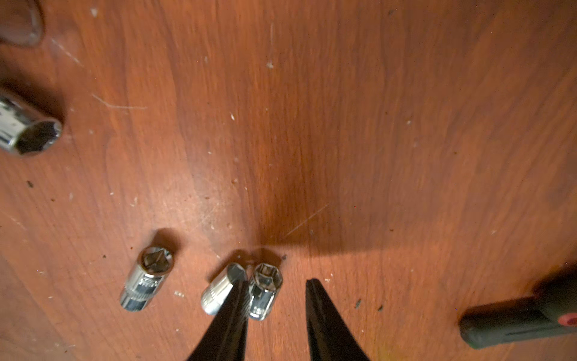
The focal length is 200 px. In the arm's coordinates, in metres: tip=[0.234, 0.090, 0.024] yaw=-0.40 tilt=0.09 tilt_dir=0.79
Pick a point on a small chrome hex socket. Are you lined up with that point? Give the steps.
Small chrome hex socket: pixel (265, 290)
Spot straight below the gripper: (282, 279)
Gap right in the image: about -0.009 m
Gap up in the image: about 0.000 m
Image right, in the arm's axes = (cos(yaw), sin(yaw)) = (cos(-0.40), sin(-0.40)) = (0.921, -0.389)
Image up, in the arm's axes = (-sin(yaw), cos(yaw)) = (0.389, 0.921)
Move = gap right * image right + gap up * image up = -0.009 * (0.921, -0.389) + 0.000 * (0.389, 0.921) = (-0.008, 0.004) m
New position = tip + move = (0.234, 0.090) + (-0.008, 0.004) = (0.226, 0.094) m
Length of the move = sqrt((-0.008)^2 + 0.004^2) = 0.009 m
Lined up (within 0.02 m)? 0.009 < 0.02, so yes
